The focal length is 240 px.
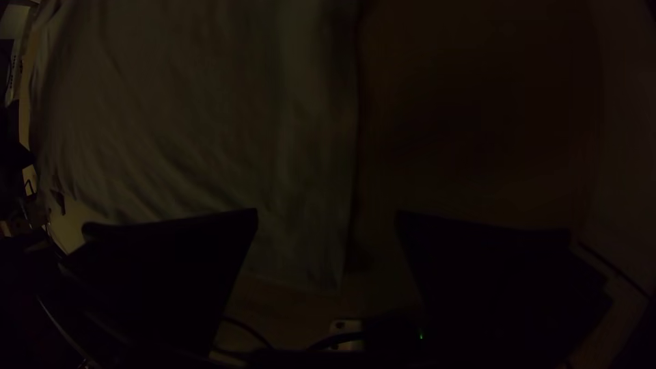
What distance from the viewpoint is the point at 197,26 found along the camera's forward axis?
130 millimetres

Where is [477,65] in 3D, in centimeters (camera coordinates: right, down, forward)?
(10.2, -6.2, 12.7)

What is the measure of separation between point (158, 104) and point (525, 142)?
0.284 meters

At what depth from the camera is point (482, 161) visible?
139 millimetres

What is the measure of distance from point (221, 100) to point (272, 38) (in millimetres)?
52

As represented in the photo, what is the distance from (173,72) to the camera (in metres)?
0.137

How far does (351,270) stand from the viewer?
0.159 metres

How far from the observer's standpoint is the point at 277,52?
0.132 metres

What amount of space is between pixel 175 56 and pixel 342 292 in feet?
0.726

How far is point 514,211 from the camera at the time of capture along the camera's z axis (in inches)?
5.67

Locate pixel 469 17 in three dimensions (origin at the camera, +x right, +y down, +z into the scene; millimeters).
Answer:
(100, -97, 120)

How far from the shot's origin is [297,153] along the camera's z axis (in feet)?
0.471

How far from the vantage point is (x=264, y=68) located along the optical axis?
0.441 feet

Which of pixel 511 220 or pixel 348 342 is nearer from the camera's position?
pixel 511 220

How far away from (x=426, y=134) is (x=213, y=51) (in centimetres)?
14.9
